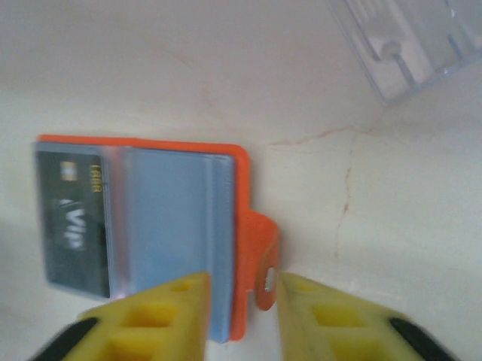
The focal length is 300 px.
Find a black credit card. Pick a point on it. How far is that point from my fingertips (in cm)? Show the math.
Where the fingertips would meet: at (243, 286), depth ≈ 9.4 cm
Black credit card: at (71, 171), depth ≈ 17.0 cm
Ahead = object depth − fingertip depth = 17.0 − 9.4 = 7.6 cm
Right of the fingertips ≈ -9.9 cm
Down from the fingertips ≈ -3.9 cm
Distance = √(ahead² + right² + down²) = √(7.6² + (-9.9)² + (-3.9)²) = 13.1 cm
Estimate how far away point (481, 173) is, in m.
0.11
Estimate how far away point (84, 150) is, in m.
0.17
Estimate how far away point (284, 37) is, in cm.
13.0
